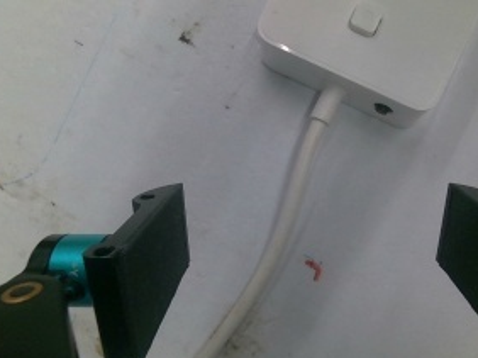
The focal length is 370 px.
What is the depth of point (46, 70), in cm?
19.5
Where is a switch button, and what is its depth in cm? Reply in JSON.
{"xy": [365, 21], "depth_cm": 15.7}
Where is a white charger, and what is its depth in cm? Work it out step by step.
Position in the image: (377, 46)
Edge pixels: (265, 63), (455, 63)
Apparent size = 455 − 265 = 190 px
Physical size ≈ 8.6 cm
Depth = focal length × physical size / apparent size = 370 × 8.6 / 190 = 16.7 cm
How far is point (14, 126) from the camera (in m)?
0.195
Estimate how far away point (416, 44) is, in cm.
15.7
